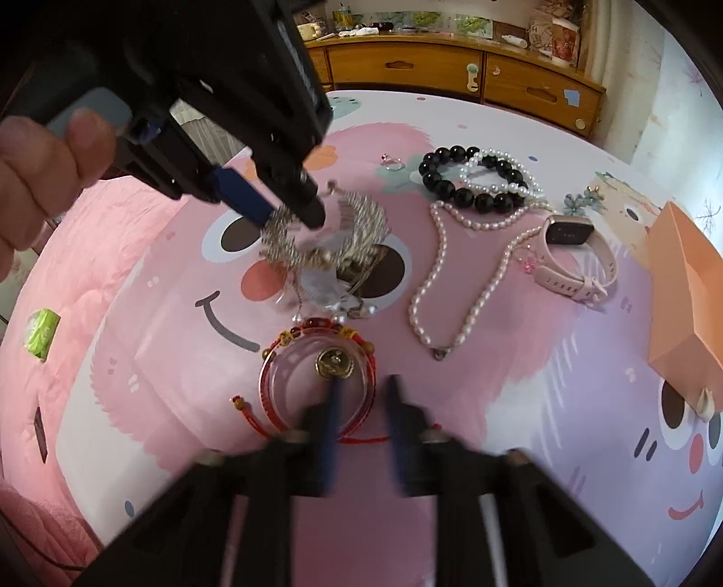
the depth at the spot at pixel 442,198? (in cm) 18.9
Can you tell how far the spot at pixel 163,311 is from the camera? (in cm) 17.5
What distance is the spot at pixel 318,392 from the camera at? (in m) 0.134
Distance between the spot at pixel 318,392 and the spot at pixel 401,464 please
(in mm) 73
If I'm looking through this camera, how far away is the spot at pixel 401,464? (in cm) 6.9
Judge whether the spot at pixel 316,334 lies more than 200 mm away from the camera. Nope
